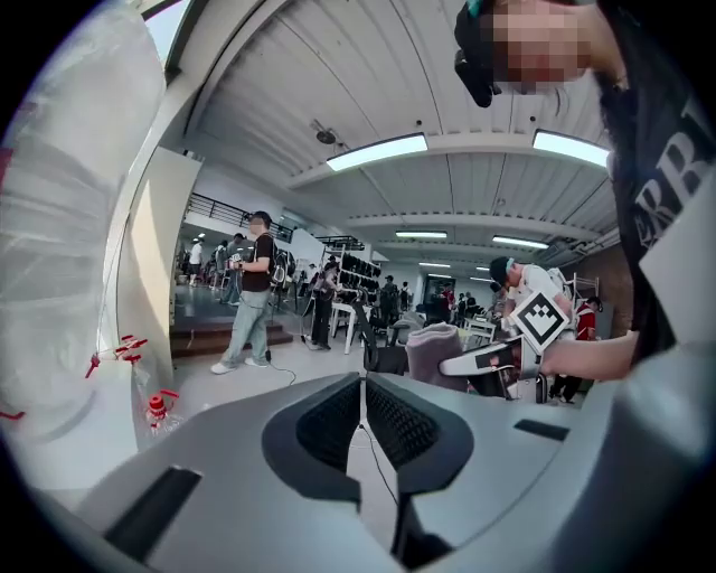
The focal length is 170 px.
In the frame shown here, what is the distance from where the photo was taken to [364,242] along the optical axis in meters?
4.691

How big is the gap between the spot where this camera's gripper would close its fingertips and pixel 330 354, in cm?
265.8

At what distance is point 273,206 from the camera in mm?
4128

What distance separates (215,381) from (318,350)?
1.561 m

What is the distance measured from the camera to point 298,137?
1.718 m

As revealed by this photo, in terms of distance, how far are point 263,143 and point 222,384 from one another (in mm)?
3039

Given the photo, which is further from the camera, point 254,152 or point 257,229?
point 254,152

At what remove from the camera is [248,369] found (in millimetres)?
1556

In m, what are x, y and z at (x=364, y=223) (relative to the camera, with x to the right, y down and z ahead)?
(0.075, -1.593, 4.001)

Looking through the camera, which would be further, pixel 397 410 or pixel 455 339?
pixel 455 339

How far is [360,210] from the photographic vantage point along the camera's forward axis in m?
3.738

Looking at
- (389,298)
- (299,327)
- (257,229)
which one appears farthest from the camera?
(389,298)

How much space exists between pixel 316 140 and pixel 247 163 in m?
1.192

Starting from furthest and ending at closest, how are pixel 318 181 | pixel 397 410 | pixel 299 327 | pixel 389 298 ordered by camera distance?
1. pixel 389 298
2. pixel 299 327
3. pixel 318 181
4. pixel 397 410

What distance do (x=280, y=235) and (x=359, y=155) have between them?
346.5 centimetres

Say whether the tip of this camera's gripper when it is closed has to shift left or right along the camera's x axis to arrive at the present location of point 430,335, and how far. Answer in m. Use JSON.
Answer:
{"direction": "right", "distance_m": 0.095}

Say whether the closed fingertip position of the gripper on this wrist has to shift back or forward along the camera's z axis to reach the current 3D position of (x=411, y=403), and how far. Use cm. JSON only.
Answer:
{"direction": "back", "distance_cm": 4.2}

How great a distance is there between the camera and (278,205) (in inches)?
162.88

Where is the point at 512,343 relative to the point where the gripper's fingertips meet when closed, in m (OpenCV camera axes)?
(0.199, 0.022, 0.069)

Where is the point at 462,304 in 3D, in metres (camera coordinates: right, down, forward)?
(2.741, 0.457, 4.176)

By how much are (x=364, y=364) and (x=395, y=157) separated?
221.0 cm

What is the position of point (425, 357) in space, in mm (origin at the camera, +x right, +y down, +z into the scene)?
(95, 103, 231)

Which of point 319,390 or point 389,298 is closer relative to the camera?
point 319,390

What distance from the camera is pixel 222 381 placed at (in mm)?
1217

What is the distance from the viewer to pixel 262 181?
2388 millimetres

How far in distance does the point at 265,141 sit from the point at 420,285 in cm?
471.2

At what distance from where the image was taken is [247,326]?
4.799 ft
